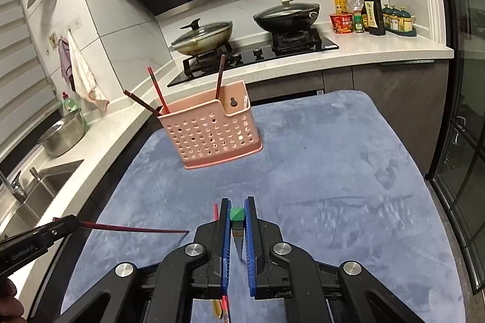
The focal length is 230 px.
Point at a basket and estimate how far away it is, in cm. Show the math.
Location: (210, 133)
Edge pixels: (171, 140), (252, 115)
Apparent size = √((252 − 171)² + (140 − 115)²) = 85 px
Actual size ≈ 17.9 cm
Depth = focal length × actual size ÷ apparent size = 230 × 17.9 ÷ 85 = 48.4 cm
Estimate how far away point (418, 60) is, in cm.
62.5
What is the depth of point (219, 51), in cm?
106.7
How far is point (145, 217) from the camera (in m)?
0.430
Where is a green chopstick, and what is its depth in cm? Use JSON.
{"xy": [236, 215], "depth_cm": 11.3}
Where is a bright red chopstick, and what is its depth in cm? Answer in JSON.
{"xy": [226, 320], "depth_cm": 22.9}
